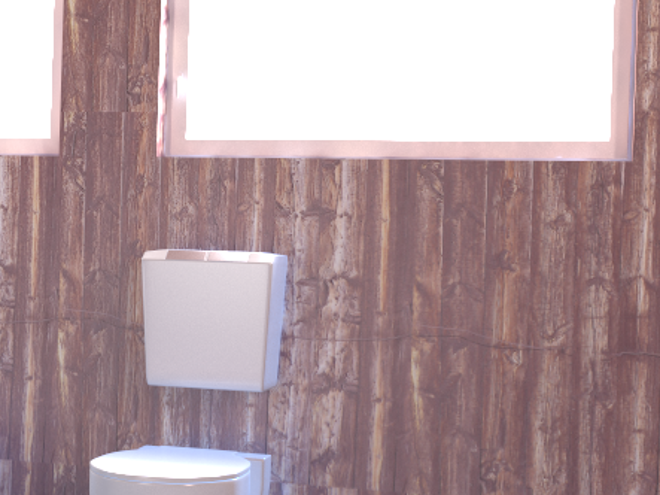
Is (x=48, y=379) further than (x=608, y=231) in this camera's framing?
Yes

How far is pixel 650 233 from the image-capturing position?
340 cm

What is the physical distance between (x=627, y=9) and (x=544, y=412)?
1046mm

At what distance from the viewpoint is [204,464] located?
3172 mm

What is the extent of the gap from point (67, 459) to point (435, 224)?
122cm

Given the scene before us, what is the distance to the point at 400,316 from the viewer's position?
138 inches

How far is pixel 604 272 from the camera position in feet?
11.2

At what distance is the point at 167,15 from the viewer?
370 centimetres

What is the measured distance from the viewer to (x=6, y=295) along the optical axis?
372cm

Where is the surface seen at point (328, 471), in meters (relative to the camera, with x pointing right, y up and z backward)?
(-0.01, -0.60, -3.54)

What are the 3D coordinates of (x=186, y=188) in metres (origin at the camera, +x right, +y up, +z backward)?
(-0.39, 0.16, -3.62)

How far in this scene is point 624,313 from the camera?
340cm

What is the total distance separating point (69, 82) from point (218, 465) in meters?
1.22

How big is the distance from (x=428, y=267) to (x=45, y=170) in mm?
1116

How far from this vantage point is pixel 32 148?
3.78 meters

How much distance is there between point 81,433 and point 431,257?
110cm

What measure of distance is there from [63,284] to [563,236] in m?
1.37

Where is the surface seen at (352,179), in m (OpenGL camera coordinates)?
(0.06, 0.18, -3.54)

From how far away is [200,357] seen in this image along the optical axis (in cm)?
344
